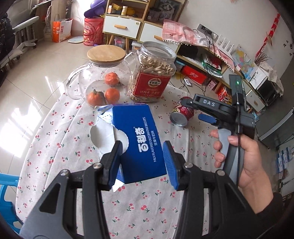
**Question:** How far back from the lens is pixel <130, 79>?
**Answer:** 27.8 centimeters

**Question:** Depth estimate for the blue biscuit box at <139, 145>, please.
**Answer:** 11.6 centimeters

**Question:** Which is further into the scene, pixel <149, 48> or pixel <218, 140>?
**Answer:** Pixel <149, 48>

